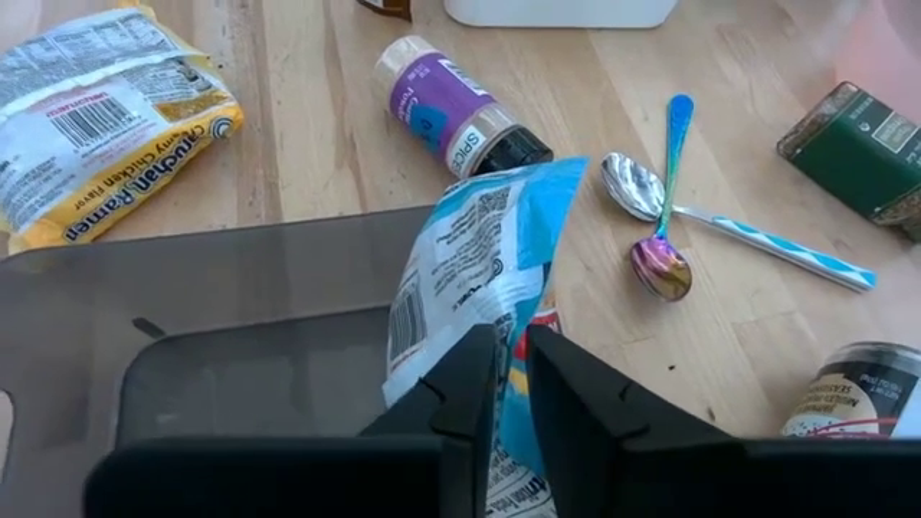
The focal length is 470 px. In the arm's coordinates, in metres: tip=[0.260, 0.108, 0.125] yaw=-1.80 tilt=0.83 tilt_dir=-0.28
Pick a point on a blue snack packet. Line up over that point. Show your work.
Blue snack packet: pixel (482, 274)
Spot straight below the gripper: (507, 340)
Error right in the picture: about -0.004 m
Error up in the picture: about 0.019 m
Picture right, in the arm's axes = (cos(yaw), sin(yaw)) = (cos(-1.80), sin(-1.80)) = (-0.227, -0.974)
Picture up, in the arm's axes = (-sin(yaw), cos(yaw)) = (0.974, -0.227)
Move = error right * picture right + error up * picture up = -0.004 * (-0.227, -0.974) + 0.019 * (0.974, -0.227) = (0.019, 0.000) m
Goal = tip + move = (0.260, 0.108) + (0.019, 0.000) = (0.279, 0.108) m
Length of the move = sqrt(0.019^2 + 0.000^2) = 0.019 m
Already lined up (within 0.02 m)? 0.019 < 0.02, so yes
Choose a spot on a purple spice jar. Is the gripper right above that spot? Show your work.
Purple spice jar: pixel (454, 115)
Spot straight below the gripper: (507, 340)
Error right in the picture: about -0.010 m
Error up in the picture: about 0.151 m
Picture right, in the arm's axes = (cos(yaw), sin(yaw)) = (cos(-1.80), sin(-1.80)) = (-0.227, -0.974)
Picture up, in the arm's axes = (-sin(yaw), cos(yaw)) = (0.974, -0.227)
Move = error right * picture right + error up * picture up = -0.010 * (-0.227, -0.974) + 0.151 * (0.974, -0.227) = (0.149, -0.025) m
Goal = tip + move = (0.260, 0.108) + (0.149, -0.025) = (0.409, 0.083) m
Length of the move = sqrt(0.149^2 + (-0.025)^2) = 0.151 m
Lined up (within 0.02 m)? 0.151 >= 0.02, so no
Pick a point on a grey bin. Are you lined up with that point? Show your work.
Grey bin: pixel (218, 331)
Spot straight below the gripper: (507, 340)
Error right in the picture: about -0.125 m
Error up in the picture: about 0.040 m
Picture right, in the arm's axes = (cos(yaw), sin(yaw)) = (cos(-1.80), sin(-1.80)) = (-0.227, -0.974)
Picture up, in the arm's axes = (-sin(yaw), cos(yaw)) = (0.974, -0.227)
Move = error right * picture right + error up * picture up = -0.125 * (-0.227, -0.974) + 0.040 * (0.974, -0.227) = (0.067, 0.113) m
Goal = tip + move = (0.260, 0.108) + (0.067, 0.113) = (0.327, 0.221) m
Length of the move = sqrt(0.067^2 + 0.113^2) = 0.131 m
Lined up (within 0.02 m)? 0.131 >= 0.02, so no
